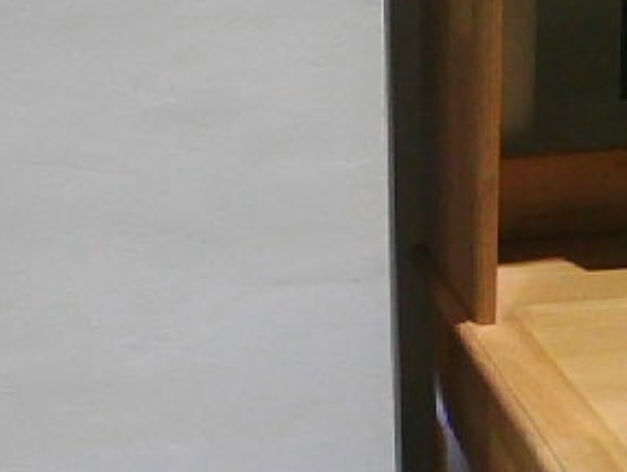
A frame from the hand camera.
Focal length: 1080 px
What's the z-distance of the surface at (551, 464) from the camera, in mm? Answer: 610 millimeters
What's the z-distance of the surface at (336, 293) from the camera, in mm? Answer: 841 millimeters
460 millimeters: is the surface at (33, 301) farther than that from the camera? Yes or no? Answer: yes
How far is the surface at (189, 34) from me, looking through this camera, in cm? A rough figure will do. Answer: 78 centimeters
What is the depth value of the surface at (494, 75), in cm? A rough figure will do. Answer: 84 centimeters
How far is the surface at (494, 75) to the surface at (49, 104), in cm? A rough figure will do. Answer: 33 centimeters
